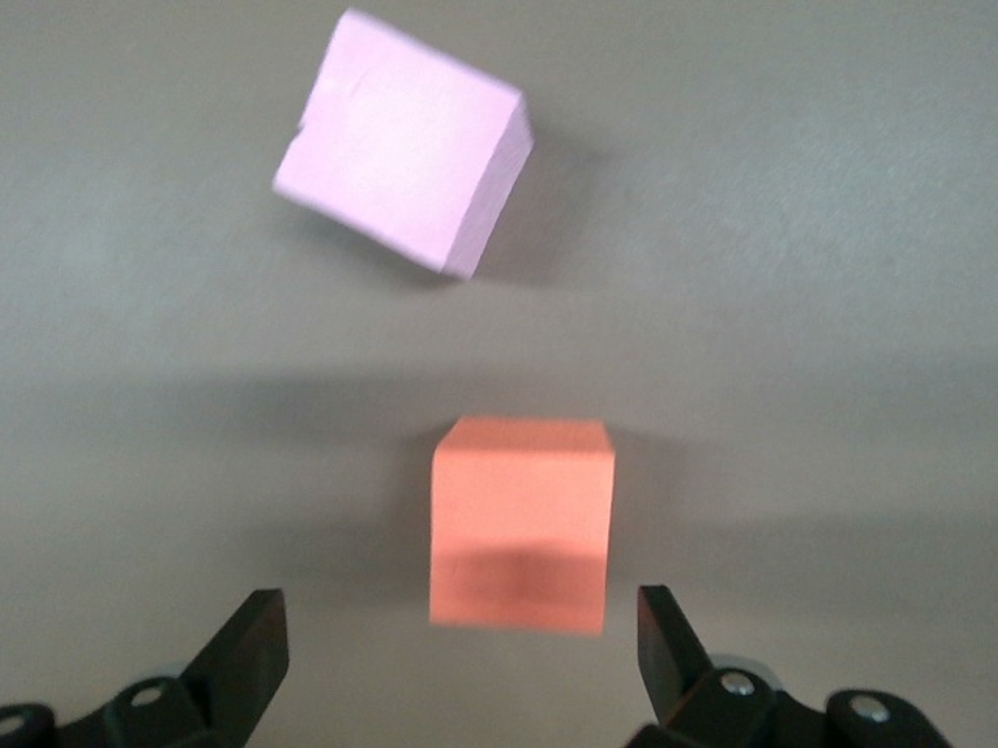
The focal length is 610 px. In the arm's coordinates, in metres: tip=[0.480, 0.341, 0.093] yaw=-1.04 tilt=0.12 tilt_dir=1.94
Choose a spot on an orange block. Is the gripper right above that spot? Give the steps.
Orange block: at (523, 522)
Going straight down, the gripper lands at: (483, 543)
Error right in the picture ≈ 0.014 m
Error up in the picture ≈ 0.008 m
Picture right, in the arm's axes = (cos(yaw), sin(yaw)) = (cos(-1.04), sin(-1.04)) = (0.506, -0.862)
Picture up, in the arm's axes = (-sin(yaw), cos(yaw)) = (0.862, 0.506)
Move = error right · picture right + error up · picture up = 0.014 · (0.506, -0.862) + 0.008 · (0.862, 0.506) = (0.014, -0.008) m
Target = tip + move = (0.480, 0.341) + (0.014, -0.008) = (0.494, 0.333) m
Distance to move = √(0.014² + (-0.008)²) = 0.016 m
Lined up (within 0.02 m)? 0.016 < 0.02, so yes
